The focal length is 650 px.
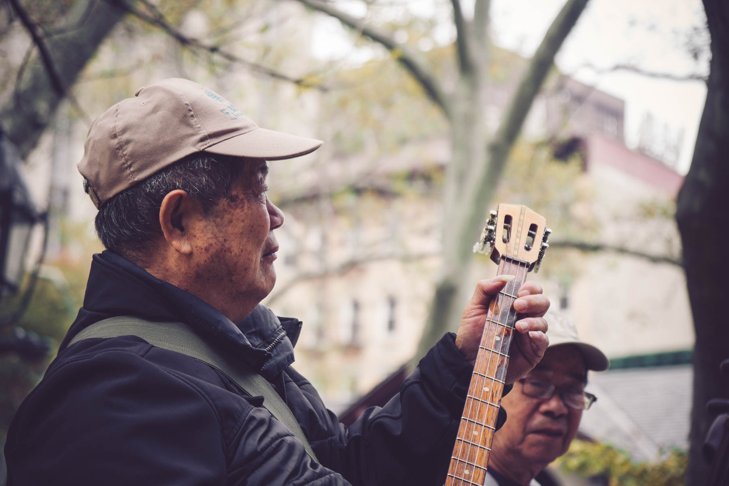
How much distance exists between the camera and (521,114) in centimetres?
639

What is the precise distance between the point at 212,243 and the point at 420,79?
5.87 m

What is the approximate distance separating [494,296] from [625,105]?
8.44 metres

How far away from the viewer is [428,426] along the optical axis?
1.62 metres

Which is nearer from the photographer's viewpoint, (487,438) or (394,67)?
(487,438)

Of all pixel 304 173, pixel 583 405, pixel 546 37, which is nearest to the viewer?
pixel 583 405

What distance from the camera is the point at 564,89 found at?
33.4ft

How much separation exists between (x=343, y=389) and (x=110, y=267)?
20.0 metres

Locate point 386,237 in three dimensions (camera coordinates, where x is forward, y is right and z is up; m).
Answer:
(13.73, 0.46, 0.12)

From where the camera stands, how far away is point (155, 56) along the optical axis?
27.2ft

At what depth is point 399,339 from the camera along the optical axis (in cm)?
2734

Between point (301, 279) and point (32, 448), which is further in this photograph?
point (301, 279)

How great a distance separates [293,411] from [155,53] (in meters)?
8.34

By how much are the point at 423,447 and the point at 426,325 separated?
193 inches

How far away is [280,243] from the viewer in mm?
22016

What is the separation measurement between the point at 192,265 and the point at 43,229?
13.5 ft

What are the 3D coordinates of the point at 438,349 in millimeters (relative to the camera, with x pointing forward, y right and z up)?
(1695, 192, -277)

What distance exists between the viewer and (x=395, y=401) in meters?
1.79

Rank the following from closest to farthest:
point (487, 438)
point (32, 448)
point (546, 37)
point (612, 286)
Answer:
1. point (32, 448)
2. point (487, 438)
3. point (546, 37)
4. point (612, 286)

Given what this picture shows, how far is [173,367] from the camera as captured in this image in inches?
54.8

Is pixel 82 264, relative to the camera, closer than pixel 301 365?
Yes

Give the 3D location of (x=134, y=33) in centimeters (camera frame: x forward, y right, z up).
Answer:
(632, -224, 204)

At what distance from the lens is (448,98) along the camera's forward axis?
6.95 metres
